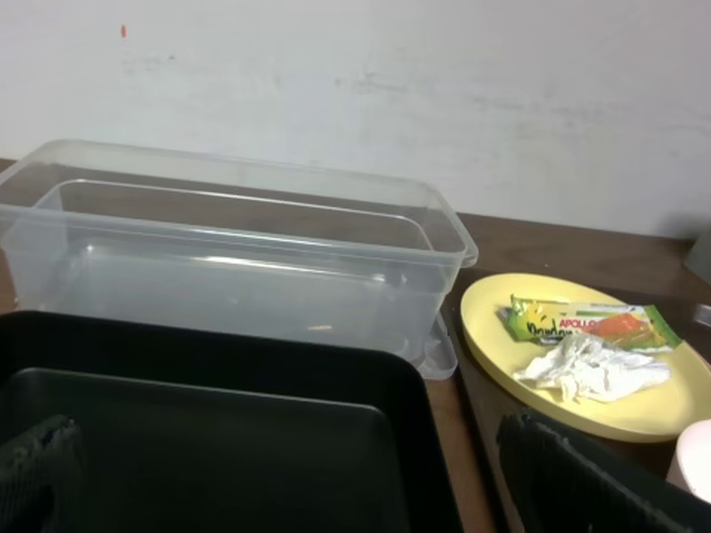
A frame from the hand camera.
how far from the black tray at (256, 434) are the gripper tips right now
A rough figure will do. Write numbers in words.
eight inches
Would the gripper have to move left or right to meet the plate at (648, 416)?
right
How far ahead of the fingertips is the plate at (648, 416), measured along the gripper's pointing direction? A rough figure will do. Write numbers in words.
seven inches
